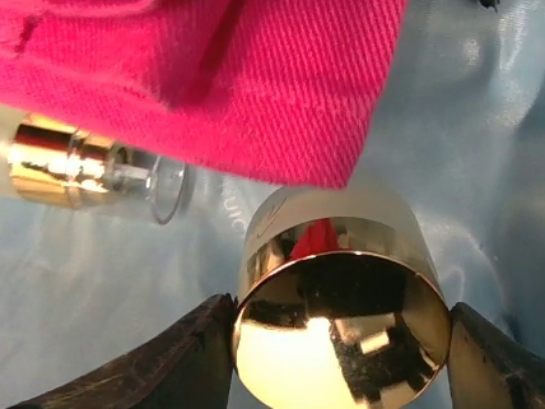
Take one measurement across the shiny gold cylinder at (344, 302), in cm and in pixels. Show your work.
Real size ≈ 4.7 cm
Edges: (238, 315), (439, 291)
Size in the image = √((439 − 238)² + (315 − 291)²) = 202 px
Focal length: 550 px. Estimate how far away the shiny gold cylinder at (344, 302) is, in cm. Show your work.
Depth = focal length × real size ÷ size in the image = 550 × 4.7 ÷ 202 = 12.8 cm
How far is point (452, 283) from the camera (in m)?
0.23
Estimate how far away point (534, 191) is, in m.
0.18
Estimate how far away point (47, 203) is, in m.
0.20
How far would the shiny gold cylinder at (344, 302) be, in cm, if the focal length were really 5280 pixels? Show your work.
Depth = focal length × real size ÷ size in the image = 5280 × 4.7 ÷ 202 = 122.9 cm
